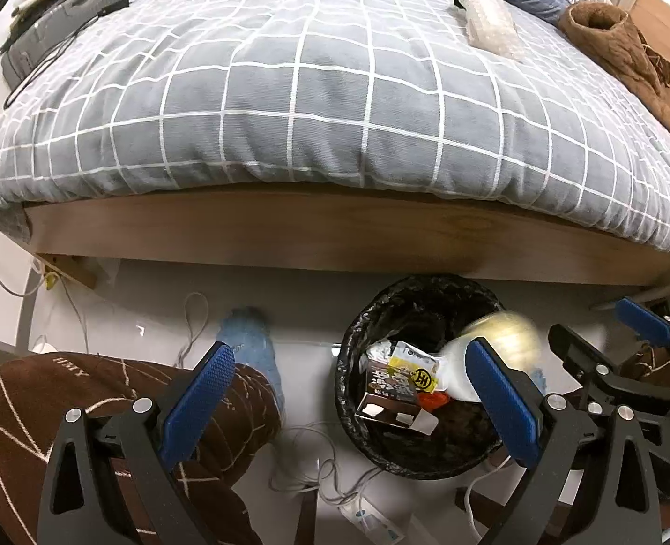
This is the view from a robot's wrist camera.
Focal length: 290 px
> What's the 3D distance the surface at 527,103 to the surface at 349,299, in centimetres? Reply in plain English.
approx 51.5 centimetres
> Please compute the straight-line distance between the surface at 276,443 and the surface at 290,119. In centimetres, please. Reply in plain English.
I'd say 57.6 centimetres.
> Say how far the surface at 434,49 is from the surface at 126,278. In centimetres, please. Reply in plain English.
About 77.9 centimetres apart.
